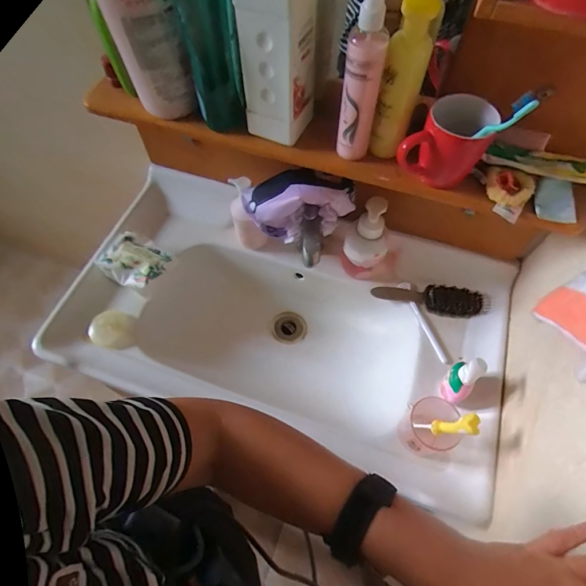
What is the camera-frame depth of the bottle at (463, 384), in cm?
60.6
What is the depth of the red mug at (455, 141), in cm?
49.5
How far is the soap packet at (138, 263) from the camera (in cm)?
74.0
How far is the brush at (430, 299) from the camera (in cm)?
75.5
